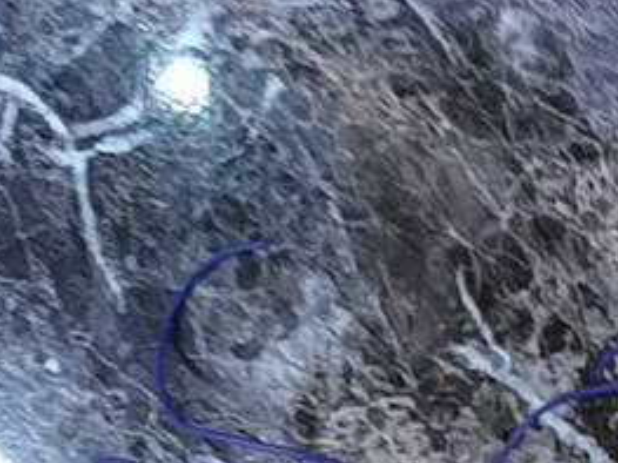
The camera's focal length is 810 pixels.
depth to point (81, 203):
220 mm.
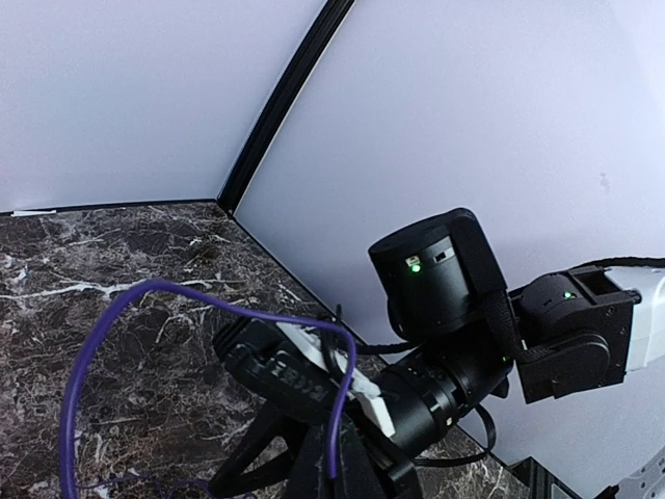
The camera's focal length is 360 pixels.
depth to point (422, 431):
174 mm.
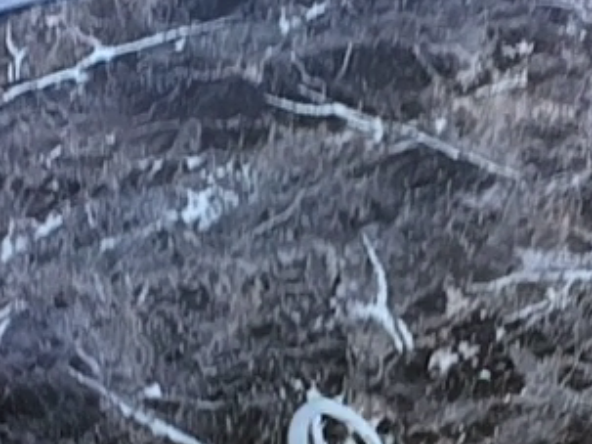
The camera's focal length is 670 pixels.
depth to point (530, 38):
466 mm.
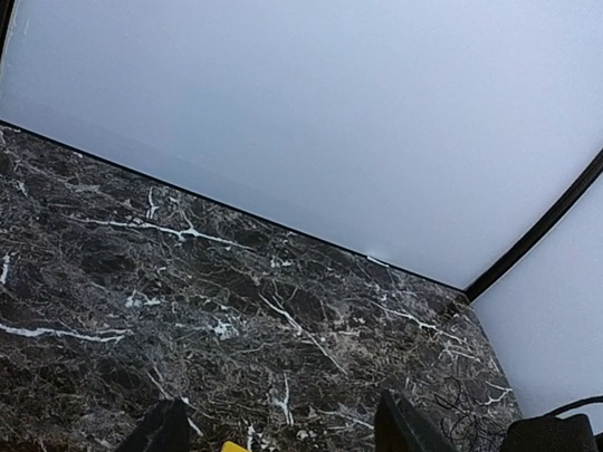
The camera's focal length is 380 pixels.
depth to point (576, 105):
658 mm.
